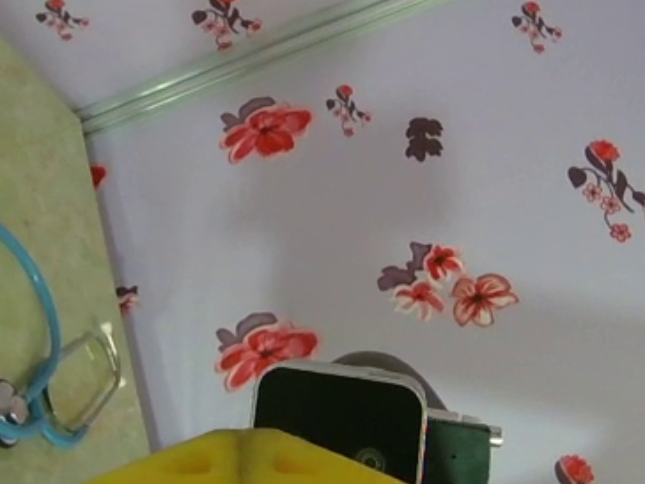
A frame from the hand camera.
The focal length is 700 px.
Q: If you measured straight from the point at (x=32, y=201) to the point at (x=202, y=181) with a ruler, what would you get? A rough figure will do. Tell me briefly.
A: Best guess: 11 inches.
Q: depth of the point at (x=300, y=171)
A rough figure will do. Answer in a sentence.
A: It's about 33 inches away.
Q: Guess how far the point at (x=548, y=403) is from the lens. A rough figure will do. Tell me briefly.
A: 29 inches or so.
